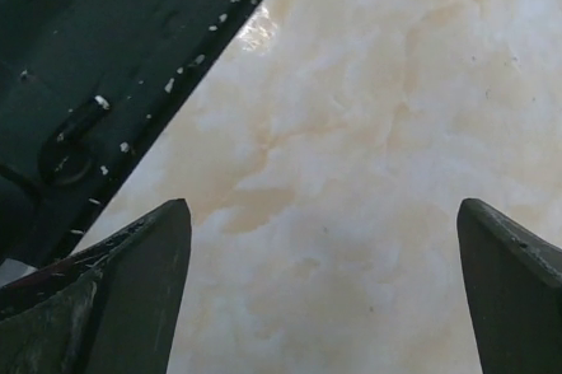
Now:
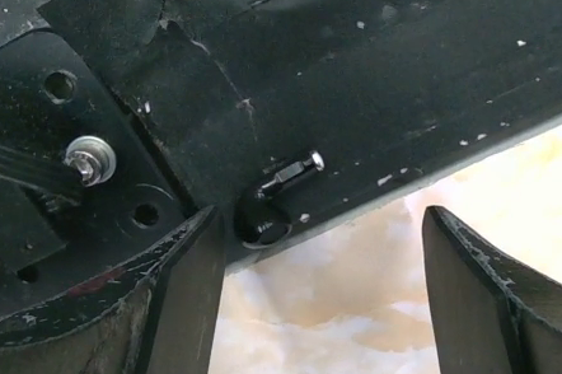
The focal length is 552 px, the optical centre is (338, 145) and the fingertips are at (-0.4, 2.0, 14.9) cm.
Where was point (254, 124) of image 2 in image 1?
[41, 88]
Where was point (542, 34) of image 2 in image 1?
out of view
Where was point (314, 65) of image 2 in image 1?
[63, 19]
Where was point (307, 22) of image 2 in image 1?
out of view
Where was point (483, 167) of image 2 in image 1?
[240, 41]
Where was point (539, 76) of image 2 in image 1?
out of view
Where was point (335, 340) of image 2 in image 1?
[207, 240]
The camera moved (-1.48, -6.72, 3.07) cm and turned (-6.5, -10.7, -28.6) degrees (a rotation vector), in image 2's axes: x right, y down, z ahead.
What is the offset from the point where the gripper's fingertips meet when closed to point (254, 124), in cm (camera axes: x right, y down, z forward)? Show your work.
Match in image 1: (41, 88)
Lens distortion: small
With the camera's turn undone = (41, 88) rotated by (6.5, 10.7, 28.6) degrees = (227, -74)
Disparity in y = -74 - 124 = -198 px
Pixels from centre = -74 - 145 = -219 px
Depth = (focal length * move down - pixels from centre * move ahead) / disparity = (552 * (-6.72) - (-219) * 3.07) / (-198) = (-3709.44 - (-672.33)) / (-198) = -3037.11 / (-198) = 15.3 cm
Right of the camera = (x - centre x) * depth / focal length = (254 - 338) * 15.3 / 552 = -2.3 cm
Down from the camera = (y - centre y) * depth / focal length = (124 - 145) * 15.3 / 552 = -0.6 cm
From the fingertips = (right, down, depth) - fingertips = (-2.3, -0.6, 15.3) - (-0.4, 2.0, 14.9) = (-1.9, -2.6, 0.4) cm
Is that point where the fingertips would close? no
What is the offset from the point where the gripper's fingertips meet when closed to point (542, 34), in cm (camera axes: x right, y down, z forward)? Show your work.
Match in image 1: out of view, so can't triangulate
Estimated depth ~ 14.4 cm
Right of the camera = (x - centre x) * depth / focal length = (542 - 338) * 14.4 / 552 = 5.3 cm
Down from the camera = (y - centre y) * depth / focal length = (34 - 145) * 14.4 / 552 = -2.9 cm
From the fingertips = (right, down, depth) - fingertips = (5.3, -2.9, 14.4) - (-0.4, 2.0, 14.9) = (5.7, -4.9, -0.5) cm
Is that point where the fingertips would close? no
